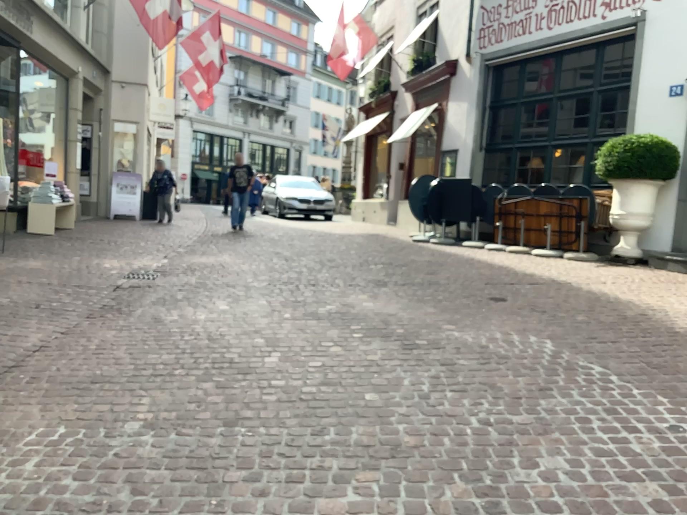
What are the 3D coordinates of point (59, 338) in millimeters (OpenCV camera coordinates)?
(-2053, 591, 4250)

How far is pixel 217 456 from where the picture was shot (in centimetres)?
257

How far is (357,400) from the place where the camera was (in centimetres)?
317

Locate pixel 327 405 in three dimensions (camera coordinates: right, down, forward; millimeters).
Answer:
(-57, 791, 3100)

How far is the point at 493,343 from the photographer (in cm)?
417

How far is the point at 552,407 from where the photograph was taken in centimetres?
305

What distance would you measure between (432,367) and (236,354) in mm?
1309

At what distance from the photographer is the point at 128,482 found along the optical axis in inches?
92.9

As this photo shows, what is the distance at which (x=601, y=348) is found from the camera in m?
4.05

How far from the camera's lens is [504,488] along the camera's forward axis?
91.3 inches

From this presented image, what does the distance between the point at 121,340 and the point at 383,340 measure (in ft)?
6.25

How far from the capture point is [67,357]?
387 centimetres

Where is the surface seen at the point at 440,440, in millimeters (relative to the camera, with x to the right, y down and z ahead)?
(481, 859, 2721)

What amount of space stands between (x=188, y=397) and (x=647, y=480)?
2.27 metres

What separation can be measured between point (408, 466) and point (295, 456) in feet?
1.63

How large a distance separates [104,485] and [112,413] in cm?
72

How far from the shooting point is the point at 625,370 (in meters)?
3.62
